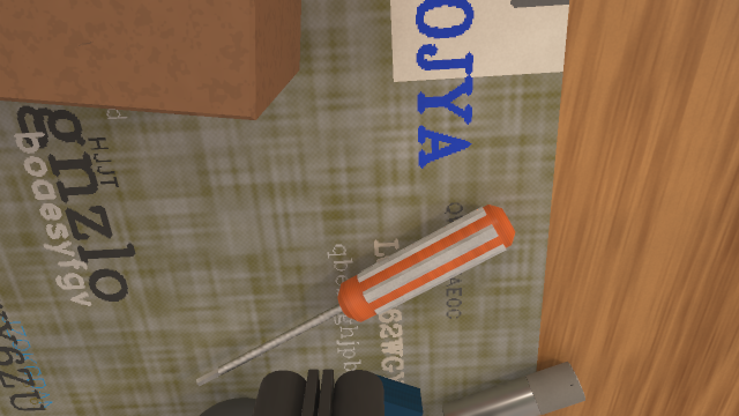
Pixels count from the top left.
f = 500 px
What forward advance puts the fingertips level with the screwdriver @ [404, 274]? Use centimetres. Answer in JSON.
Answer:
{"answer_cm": 5.6}
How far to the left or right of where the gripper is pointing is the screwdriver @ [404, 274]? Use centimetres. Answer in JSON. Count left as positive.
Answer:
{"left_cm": -2.1}
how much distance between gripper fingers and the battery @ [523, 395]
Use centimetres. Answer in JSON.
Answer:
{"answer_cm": 10.3}
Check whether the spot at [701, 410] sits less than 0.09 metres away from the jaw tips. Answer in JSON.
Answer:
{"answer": false}
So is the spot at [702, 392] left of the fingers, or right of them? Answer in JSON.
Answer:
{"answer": "right"}
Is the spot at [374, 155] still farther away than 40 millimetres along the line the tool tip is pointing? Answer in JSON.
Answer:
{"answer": true}
